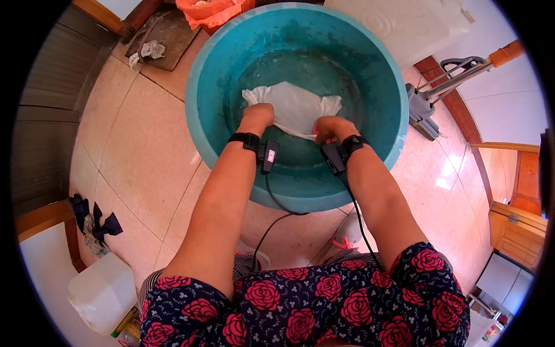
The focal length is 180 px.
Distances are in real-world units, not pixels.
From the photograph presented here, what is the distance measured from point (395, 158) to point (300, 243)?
1.311 feet

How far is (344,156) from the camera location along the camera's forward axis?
0.36m

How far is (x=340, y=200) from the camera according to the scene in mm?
369

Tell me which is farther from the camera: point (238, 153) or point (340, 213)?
point (340, 213)

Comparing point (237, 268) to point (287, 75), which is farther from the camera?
point (287, 75)

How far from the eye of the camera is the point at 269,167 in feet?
1.15

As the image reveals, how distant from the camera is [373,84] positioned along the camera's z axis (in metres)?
0.43

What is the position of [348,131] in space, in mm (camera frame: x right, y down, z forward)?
(144, -90, 357)

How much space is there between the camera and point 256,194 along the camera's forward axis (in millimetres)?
359

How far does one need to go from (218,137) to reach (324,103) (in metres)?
0.32

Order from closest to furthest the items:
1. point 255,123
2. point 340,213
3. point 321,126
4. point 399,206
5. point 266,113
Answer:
point 399,206
point 255,123
point 266,113
point 321,126
point 340,213

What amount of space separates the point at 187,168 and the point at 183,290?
0.47 m

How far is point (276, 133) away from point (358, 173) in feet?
0.89

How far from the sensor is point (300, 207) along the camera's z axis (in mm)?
367

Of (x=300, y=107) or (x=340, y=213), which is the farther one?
(x=340, y=213)

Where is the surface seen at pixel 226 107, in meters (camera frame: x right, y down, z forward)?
(-0.158, -0.188, 0.465)

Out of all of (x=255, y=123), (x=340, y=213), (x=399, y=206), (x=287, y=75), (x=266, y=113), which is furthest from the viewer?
(x=340, y=213)

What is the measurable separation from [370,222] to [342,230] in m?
0.30

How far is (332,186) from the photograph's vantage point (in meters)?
0.40

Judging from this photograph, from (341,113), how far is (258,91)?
0.854 feet

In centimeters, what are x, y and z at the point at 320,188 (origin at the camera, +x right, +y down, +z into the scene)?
(8.6, 3.5, 39.1)

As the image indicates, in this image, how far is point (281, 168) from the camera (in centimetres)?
50.9

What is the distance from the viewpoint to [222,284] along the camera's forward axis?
0.557 feet
